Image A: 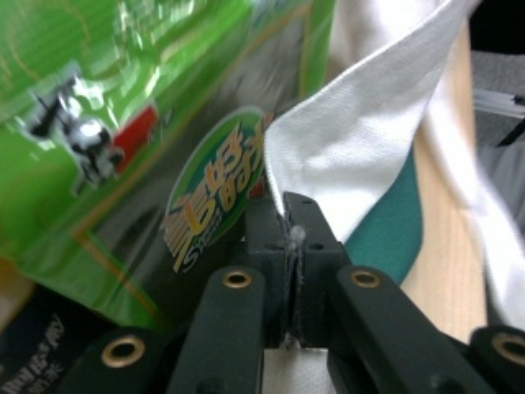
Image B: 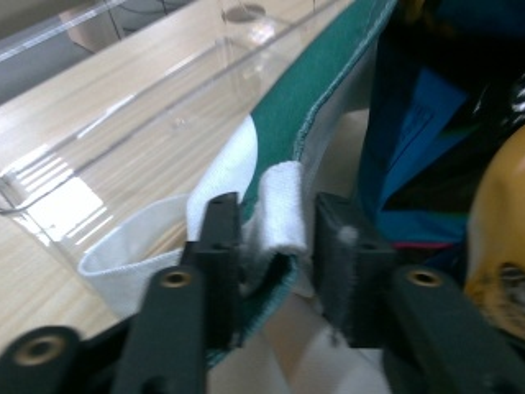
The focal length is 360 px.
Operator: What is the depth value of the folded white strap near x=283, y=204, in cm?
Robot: Approximately 8.9 cm.
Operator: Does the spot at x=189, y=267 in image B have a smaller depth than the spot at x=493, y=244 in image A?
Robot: Yes.
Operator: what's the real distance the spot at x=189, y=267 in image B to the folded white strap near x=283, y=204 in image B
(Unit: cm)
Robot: Approximately 3.0 cm.
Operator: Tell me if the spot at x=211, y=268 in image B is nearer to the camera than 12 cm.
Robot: Yes.
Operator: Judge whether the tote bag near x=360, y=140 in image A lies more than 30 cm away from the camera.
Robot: No.
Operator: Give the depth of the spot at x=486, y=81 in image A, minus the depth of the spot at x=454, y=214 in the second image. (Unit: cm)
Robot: 116.2 cm.
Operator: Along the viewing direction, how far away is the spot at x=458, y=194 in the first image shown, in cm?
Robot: Approximately 20.7 cm.
